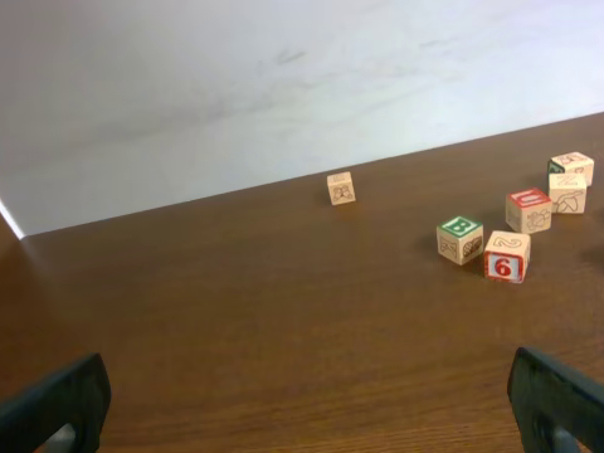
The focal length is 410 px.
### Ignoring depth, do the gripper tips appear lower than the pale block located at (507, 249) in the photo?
Yes

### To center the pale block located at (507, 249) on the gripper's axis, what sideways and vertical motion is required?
Right 15.9 cm, down 8.9 cm

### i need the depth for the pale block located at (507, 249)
Roughly 32.9 cm

